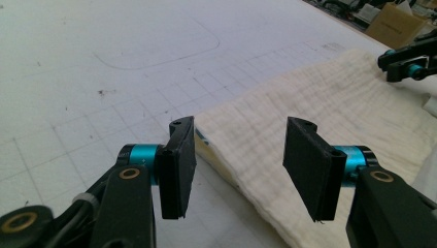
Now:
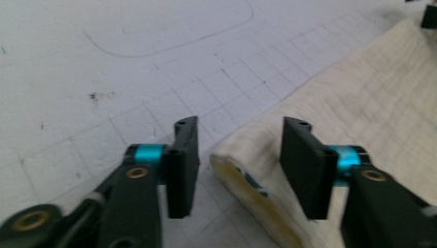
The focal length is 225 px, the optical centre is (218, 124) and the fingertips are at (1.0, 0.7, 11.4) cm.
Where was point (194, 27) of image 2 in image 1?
[174, 51]
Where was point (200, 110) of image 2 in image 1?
[177, 102]
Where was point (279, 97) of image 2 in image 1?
[235, 95]
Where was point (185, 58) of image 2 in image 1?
[166, 70]
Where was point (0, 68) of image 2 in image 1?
[37, 74]
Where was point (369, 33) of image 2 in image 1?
[310, 57]
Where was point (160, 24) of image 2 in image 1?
[149, 49]
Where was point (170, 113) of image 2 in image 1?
[155, 103]
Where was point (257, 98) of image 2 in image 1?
[219, 96]
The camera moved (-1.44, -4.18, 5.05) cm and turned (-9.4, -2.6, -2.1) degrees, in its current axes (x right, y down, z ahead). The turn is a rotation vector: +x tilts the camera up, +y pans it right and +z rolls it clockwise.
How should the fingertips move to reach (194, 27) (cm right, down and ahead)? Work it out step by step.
Match in image 1: (174, 51)
Lens distortion: small
Corrected for the turn = (174, 51) rotated by (9.4, 2.6, 2.1) degrees = (185, 7)
Parallax in y = 7 - 27 = -20 px
Pixels from centre = 7 - 124 = -117 px
Depth = (focal length * move down - pixels from centre * move ahead) / parallax = (225 * (-4.18) - (-117) * 5.05) / (-20) = (-940.5 - (-590.85)) / (-20) = -349.65 / (-20) = 17.5 cm
Right of the camera = (x - centre x) * depth / focal length = (194 - 218) * 17.5 / 225 = -1.9 cm
Down from the camera = (y - centre y) * depth / focal length = (27 - 124) * 17.5 / 225 = -7.5 cm
From the fingertips = (right, down, depth) - fingertips = (-1.9, -7.5, 17.5) - (1.0, 0.7, 11.4) = (-2.9, -8.2, 6.1) cm
Between the fingers? no
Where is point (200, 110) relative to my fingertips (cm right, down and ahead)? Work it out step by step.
Match in image 1: (177, 102)
Lens distortion: small
Corrected for the turn = (177, 102) rotated by (9.4, 2.6, 2.1) degrees = (188, 63)
Parallax in y = 63 - 110 = -47 px
Pixels from centre = 63 - 124 = -61 px
Depth = (focal length * move down - pixels from centre * move ahead) / parallax = (225 * (-4.18) - (-61) * 5.05) / (-47) = (-940.5 - (-308.05)) / (-47) = -632.45 / (-47) = 13.5 cm
Right of the camera = (x - centre x) * depth / focal length = (200 - 218) * 13.5 / 225 = -1.1 cm
Down from the camera = (y - centre y) * depth / focal length = (110 - 124) * 13.5 / 225 = -0.8 cm
From the fingertips = (right, down, depth) - fingertips = (-1.1, -0.8, 13.5) - (1.0, 0.7, 11.4) = (-2.1, -1.5, 2.1) cm
Between the fingers? no
